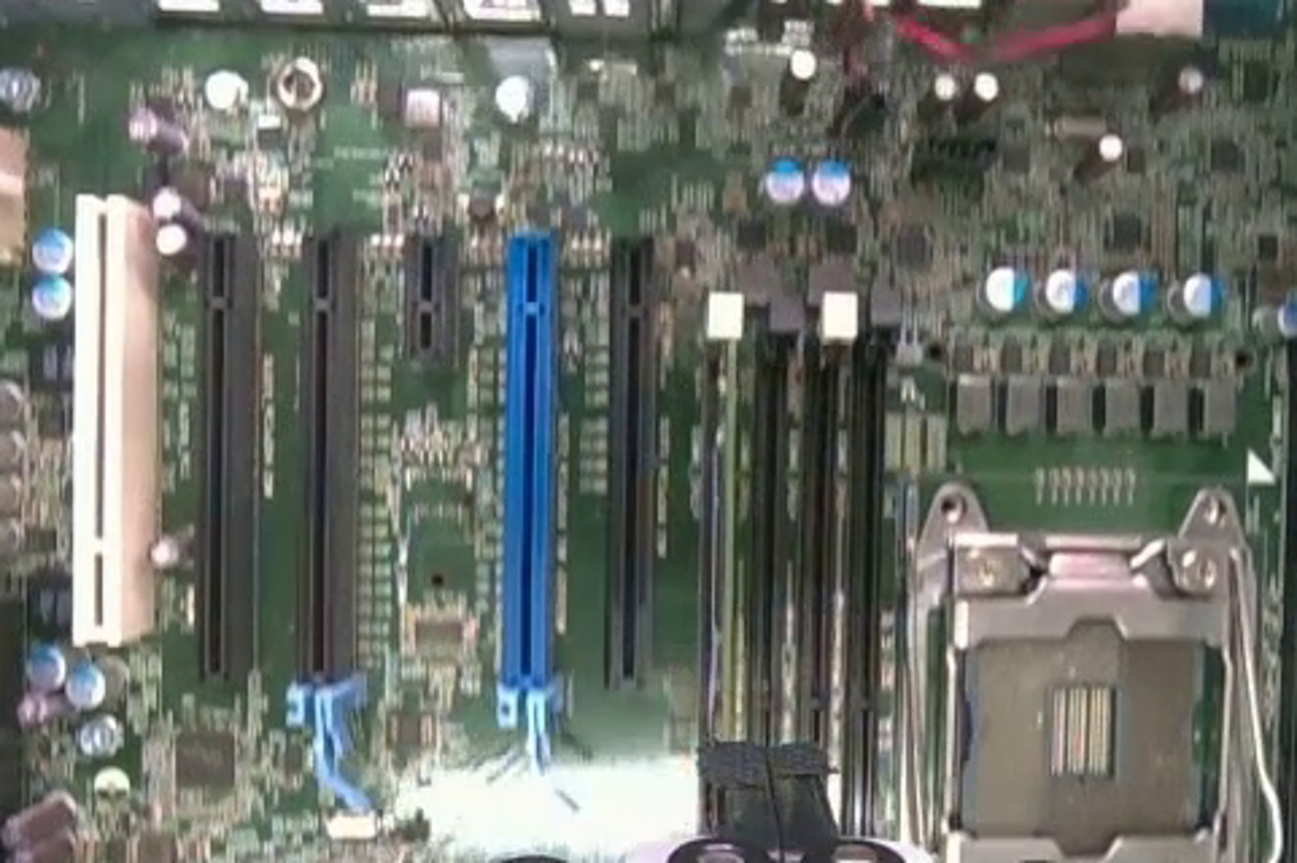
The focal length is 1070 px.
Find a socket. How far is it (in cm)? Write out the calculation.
Pixel: (1090, 718)
Edge pixels: (947, 693), (1255, 693)
Size in pixels = 1255 - 947 = 308 px
Real size ≈ 6.7 cm
Depth = focal length × real size / size in pixels = 1070 × 6.7 / 308 = 23.3 cm
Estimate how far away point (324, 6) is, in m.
0.206
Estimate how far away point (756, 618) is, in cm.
22.1
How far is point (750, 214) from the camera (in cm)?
22.1
